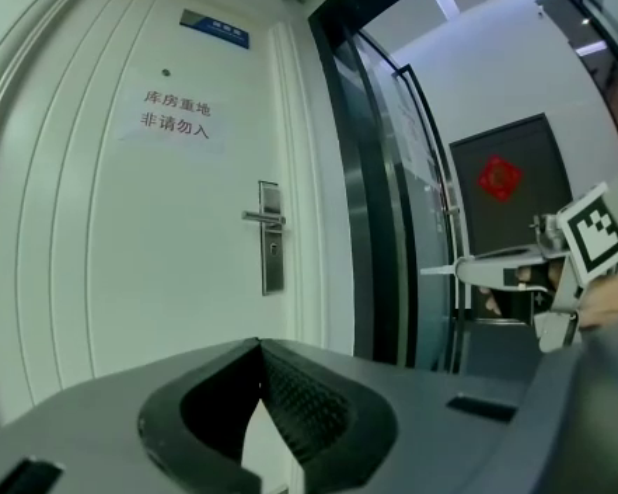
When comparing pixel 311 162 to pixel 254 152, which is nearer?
pixel 254 152

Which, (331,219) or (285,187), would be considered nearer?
(285,187)

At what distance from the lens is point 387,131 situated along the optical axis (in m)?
0.838

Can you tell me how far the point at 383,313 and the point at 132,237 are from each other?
2.708 ft

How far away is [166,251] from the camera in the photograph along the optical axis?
0.404 m

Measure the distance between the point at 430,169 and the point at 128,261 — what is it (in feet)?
5.239

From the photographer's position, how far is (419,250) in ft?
2.985

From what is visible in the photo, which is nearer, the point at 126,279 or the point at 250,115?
the point at 126,279

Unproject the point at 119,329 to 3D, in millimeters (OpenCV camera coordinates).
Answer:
(-379, 183, 315)

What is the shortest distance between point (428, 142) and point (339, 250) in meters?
1.242

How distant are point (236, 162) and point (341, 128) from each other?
1.891 feet

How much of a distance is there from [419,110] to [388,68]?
1.351 ft

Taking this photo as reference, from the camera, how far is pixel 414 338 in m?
0.767

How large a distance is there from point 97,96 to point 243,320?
0.709 meters

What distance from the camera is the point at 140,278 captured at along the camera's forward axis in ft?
1.178

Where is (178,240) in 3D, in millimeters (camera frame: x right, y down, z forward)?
(-299, -11, 427)

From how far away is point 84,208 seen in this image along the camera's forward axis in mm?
279

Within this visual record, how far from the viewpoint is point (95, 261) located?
0.293 metres

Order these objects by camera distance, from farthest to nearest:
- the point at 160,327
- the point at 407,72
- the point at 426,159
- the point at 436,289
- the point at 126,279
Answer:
the point at 407,72
the point at 426,159
the point at 436,289
the point at 160,327
the point at 126,279

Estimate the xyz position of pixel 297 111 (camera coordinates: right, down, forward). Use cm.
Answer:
(-2.4, -51.2, 71.5)

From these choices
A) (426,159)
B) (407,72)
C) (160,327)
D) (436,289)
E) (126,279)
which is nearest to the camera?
(126,279)

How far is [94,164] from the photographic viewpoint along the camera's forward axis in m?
0.291

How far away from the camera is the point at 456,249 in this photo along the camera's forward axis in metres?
1.330
